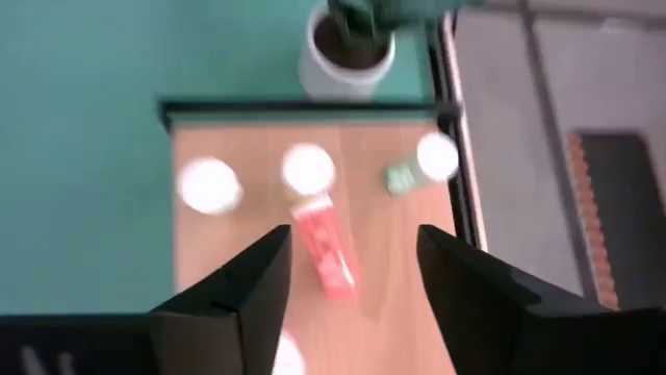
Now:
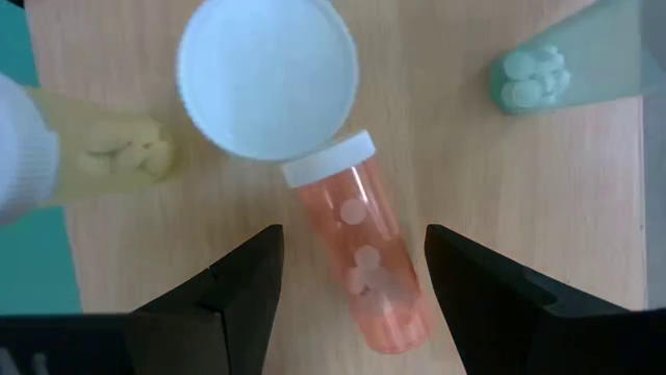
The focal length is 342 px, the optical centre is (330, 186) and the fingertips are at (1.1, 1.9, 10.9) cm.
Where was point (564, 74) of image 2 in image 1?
[411, 178]
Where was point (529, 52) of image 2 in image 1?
[396, 169]
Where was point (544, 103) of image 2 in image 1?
[404, 190]
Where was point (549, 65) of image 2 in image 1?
[404, 174]
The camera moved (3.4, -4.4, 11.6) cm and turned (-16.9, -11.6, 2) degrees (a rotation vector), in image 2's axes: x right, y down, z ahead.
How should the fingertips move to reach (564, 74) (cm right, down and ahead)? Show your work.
Same point in image 1: (411, 178)
Lens distortion: too large to triangulate
Depth by eye: about 9.0 cm
Right of the camera = (x - centre x) * depth / focal length = (564 - 330) * 9.0 / 342 = 6.2 cm
Down from the camera = (y - centre y) * depth / focal length = (74 - 186) * 9.0 / 342 = -2.9 cm
Offset = (right, down, depth) - fingertips = (6.2, -2.9, 9.0) - (1.1, 1.9, 10.9) = (5.1, -4.8, -1.9) cm
Is that point where the fingertips would close? no
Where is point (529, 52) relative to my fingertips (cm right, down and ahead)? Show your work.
Same point in image 1: (396, 169)
Lens distortion: small
With the camera's turn undone = (396, 169) rotated by (16.9, 11.6, -2) degrees = (477, 54)
Shift in x = 477 - 529 = -52 px
Pixels from centre = 477 - 330 = 147 px
Depth = (focal length * move right - pixels from centre * move ahead) / shift = (342 * 3.4 - 147 * 11.6) / (-52) = (1162.8 - 1705.2) / (-52) = -542.4 / (-52) = 10.4 cm
Right of the camera = (x - centre x) * depth / focal length = (529 - 330) * 10.4 / 342 = 6.1 cm
Down from the camera = (y - centre y) * depth / focal length = (52 - 186) * 10.4 / 342 = -4.1 cm
Offset = (right, down, depth) - fingertips = (6.1, -4.1, 10.4) - (1.1, 1.9, 10.9) = (5.0, -6.0, -0.5) cm
Is that point where the fingertips would close? no
